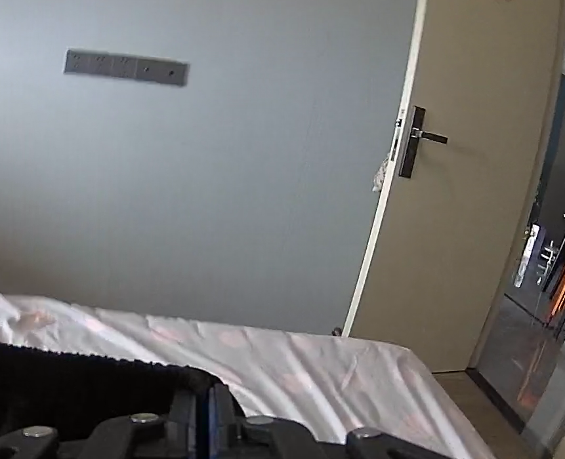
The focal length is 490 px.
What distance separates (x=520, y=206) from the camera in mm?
2073

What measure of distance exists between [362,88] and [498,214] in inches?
32.40

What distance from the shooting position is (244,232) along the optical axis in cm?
187.7

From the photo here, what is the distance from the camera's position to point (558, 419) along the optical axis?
85.38 inches

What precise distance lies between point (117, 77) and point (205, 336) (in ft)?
3.523

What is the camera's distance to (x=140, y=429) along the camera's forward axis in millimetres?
91

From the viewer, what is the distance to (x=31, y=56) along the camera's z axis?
5.107 feet

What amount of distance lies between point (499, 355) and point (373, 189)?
1752 mm

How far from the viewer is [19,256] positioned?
1.713 metres

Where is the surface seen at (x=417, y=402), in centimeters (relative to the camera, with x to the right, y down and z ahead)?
(30.4, 36.7, 99.8)

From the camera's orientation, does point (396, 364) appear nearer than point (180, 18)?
Yes

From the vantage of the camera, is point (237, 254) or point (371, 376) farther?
point (237, 254)

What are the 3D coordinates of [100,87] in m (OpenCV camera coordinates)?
(-0.645, -0.531, 1.649)

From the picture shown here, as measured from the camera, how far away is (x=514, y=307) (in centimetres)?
365.3

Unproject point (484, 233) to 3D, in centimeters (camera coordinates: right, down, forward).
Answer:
(89.3, 0.3, 203.3)

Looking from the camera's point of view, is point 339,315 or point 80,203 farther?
point 339,315

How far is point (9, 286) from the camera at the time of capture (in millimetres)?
1731

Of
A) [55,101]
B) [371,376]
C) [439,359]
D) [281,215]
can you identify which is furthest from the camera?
[439,359]

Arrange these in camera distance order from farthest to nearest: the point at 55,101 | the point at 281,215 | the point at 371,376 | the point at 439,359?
the point at 439,359 > the point at 281,215 > the point at 55,101 > the point at 371,376

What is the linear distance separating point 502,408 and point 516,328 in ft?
5.169

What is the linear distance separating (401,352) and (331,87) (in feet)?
3.387

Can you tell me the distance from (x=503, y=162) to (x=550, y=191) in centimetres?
243.5

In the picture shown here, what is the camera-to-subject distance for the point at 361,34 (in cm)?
176.4
